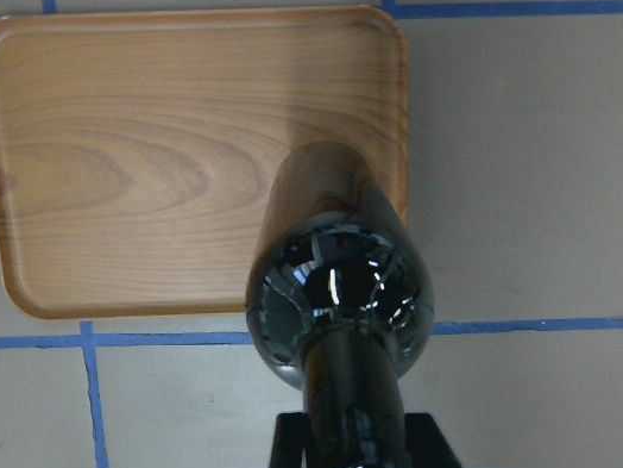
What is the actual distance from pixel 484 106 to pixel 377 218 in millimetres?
232

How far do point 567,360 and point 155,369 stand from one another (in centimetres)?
33.0

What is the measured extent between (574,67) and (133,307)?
372 millimetres

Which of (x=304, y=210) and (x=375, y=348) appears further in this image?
(x=304, y=210)

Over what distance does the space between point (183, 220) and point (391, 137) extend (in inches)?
6.49

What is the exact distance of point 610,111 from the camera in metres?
0.404

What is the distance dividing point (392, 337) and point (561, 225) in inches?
11.22

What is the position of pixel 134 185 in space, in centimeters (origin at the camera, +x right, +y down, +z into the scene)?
(-12.9, -3.6, 40.4)

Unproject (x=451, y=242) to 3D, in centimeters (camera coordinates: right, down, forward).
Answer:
(10.7, 0.6, 41.9)

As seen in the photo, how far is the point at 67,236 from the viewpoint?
41.1 centimetres

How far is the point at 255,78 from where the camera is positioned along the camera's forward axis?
0.392 m

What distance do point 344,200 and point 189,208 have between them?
0.212 metres

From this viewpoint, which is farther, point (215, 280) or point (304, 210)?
point (215, 280)

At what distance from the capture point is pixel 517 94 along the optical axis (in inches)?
15.77

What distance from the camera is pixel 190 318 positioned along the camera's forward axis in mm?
424

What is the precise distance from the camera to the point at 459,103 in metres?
0.400

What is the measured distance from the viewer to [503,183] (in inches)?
16.21

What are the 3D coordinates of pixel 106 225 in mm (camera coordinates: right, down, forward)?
(-152, -6, 410)

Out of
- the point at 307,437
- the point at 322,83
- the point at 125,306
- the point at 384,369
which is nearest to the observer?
the point at 307,437

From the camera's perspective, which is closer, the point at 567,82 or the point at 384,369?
the point at 384,369

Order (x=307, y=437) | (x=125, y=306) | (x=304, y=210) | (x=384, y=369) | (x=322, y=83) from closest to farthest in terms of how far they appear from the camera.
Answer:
(x=307, y=437) → (x=384, y=369) → (x=304, y=210) → (x=322, y=83) → (x=125, y=306)

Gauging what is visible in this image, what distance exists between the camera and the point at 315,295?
18.7 cm

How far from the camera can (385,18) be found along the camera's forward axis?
15.23 inches
